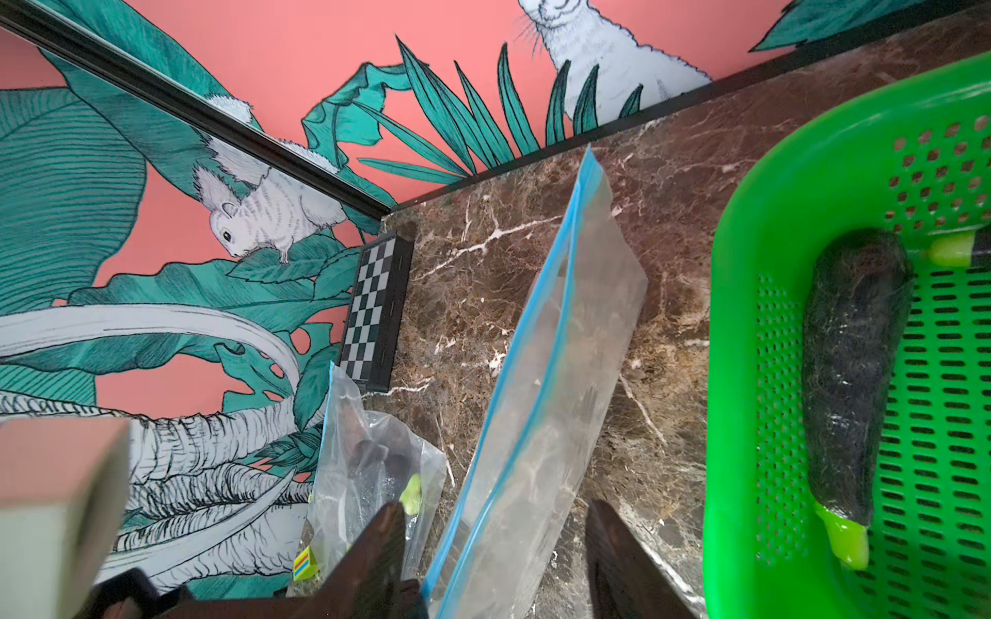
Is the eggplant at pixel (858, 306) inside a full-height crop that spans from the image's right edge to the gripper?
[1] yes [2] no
1
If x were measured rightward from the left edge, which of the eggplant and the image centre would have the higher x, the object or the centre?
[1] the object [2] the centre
1
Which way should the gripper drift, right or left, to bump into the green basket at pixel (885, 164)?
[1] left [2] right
2
